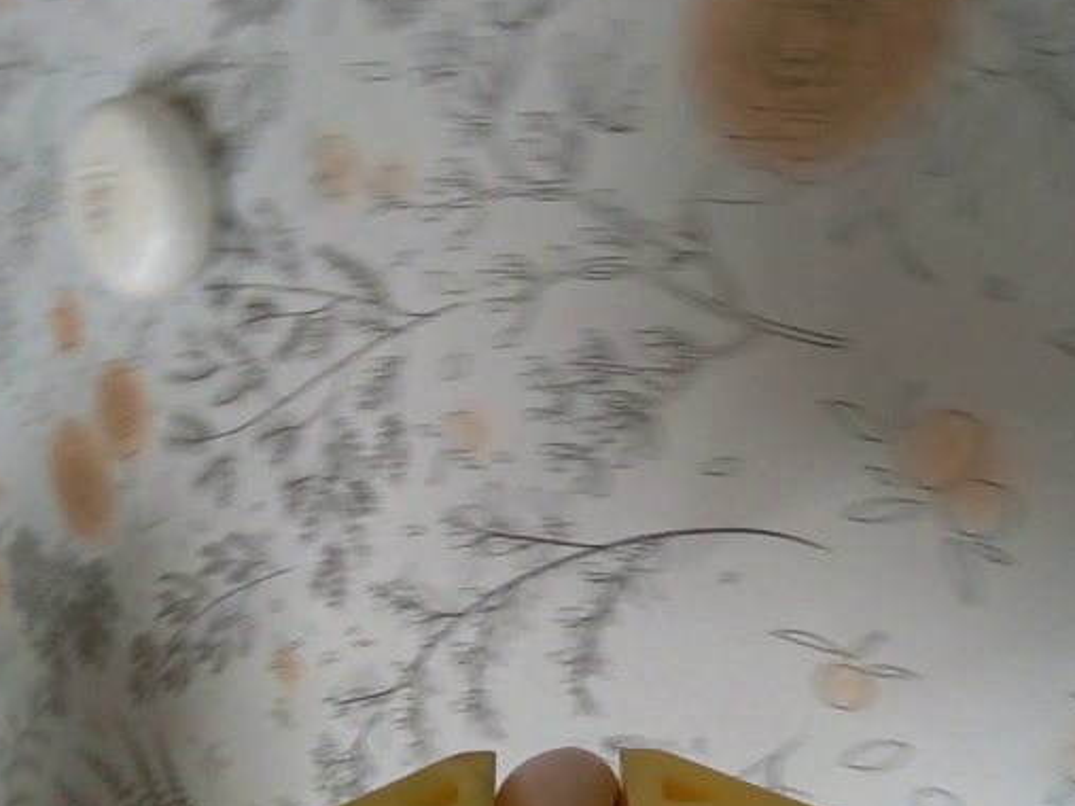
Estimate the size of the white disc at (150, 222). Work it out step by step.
Physical size ≈ 4.6 cm
Opposite edges: (115, 99), (170, 291)
Apparent size = sqrt((170 - 115)^2 + (291 - 99)^2) = 200 px
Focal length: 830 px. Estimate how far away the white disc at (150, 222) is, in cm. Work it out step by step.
Depth = focal length * physical size / apparent size = 830 * 4.6 / 200 = 19.1 cm
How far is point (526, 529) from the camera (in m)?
0.170
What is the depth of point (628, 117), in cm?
14.2
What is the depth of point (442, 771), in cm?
8.4
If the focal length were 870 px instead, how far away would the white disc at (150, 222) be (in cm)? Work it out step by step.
Depth = focal length * physical size / apparent size = 870 * 4.6 / 200 = 20.0 cm
